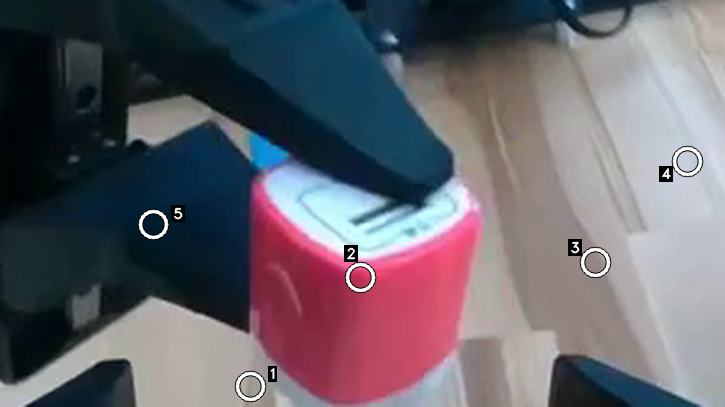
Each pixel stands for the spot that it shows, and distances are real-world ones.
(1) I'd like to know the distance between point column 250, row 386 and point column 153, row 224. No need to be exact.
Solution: roughly 233 mm
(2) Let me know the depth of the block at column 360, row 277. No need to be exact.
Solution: roughly 107 mm
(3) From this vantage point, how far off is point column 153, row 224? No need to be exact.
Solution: roughly 159 mm
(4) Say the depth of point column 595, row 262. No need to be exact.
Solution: roughly 393 mm
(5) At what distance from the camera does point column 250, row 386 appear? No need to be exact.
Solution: roughly 375 mm
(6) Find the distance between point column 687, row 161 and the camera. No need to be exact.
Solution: roughly 426 mm
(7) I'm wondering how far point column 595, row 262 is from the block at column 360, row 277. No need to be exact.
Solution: roughly 309 mm
